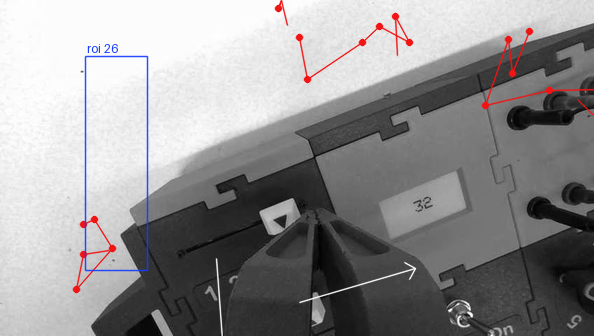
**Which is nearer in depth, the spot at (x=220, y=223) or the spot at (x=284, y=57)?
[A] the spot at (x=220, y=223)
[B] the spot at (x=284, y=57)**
[A]

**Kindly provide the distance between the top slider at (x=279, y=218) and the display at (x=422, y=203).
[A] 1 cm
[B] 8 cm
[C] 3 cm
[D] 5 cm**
[B]

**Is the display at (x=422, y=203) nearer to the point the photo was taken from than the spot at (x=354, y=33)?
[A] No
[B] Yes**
[B]

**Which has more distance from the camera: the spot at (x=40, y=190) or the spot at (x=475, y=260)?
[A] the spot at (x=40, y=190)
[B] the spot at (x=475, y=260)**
[A]

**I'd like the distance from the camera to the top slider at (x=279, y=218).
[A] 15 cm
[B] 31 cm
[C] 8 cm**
[A]

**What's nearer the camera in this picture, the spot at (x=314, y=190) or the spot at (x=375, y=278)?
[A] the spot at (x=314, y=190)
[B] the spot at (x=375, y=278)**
[B]

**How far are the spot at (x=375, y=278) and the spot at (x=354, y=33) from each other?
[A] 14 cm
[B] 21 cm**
[B]

